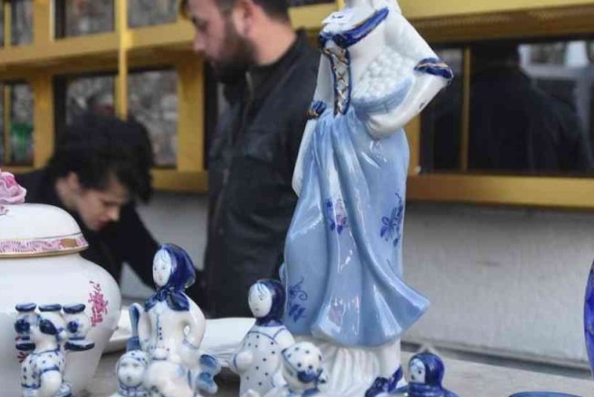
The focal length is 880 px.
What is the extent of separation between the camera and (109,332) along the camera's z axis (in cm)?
117

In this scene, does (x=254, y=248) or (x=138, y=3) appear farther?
(x=138, y=3)

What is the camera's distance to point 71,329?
100 cm

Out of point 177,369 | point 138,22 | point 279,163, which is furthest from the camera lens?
point 138,22

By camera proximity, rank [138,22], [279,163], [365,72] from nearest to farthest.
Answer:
1. [365,72]
2. [279,163]
3. [138,22]

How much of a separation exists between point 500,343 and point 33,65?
1.85 m

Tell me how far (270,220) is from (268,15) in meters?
0.50

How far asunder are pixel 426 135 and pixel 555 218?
0.39 meters

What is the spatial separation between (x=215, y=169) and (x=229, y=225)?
0.89 ft

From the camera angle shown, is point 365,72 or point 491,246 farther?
point 491,246

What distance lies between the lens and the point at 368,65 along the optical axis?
111 centimetres

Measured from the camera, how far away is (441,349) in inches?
88.7

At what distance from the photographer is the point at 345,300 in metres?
1.06

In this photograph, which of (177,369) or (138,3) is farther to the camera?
(138,3)

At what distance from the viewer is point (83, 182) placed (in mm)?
2138

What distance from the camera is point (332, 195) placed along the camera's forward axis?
1087mm

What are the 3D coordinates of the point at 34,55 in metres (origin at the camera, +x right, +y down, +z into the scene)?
(-0.90, -0.49, 2.98)

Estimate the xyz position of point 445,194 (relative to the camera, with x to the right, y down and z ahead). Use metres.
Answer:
(0.36, -0.01, 2.15)

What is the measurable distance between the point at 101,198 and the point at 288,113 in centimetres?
55

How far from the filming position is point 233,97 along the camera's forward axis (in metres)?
2.22

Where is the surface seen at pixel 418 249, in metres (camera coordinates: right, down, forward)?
(0.32, 0.14, 2.32)

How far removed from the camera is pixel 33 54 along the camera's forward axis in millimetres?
2989

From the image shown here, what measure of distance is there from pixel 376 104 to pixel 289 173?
833 millimetres
